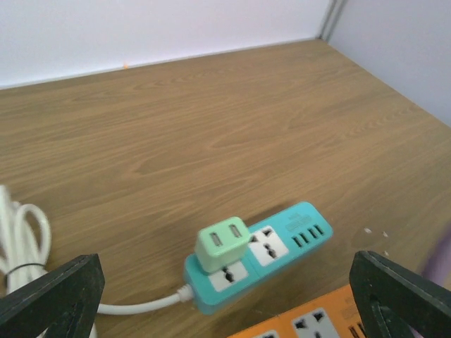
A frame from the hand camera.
Suppose someone mistakenly exchanged the positions of the plug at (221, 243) and the teal power strip. Would the teal power strip end up on the left or right of the plug from this camera's view?
Left
False or true: from the camera, it is false that the teal power strip is left of the plug?
True
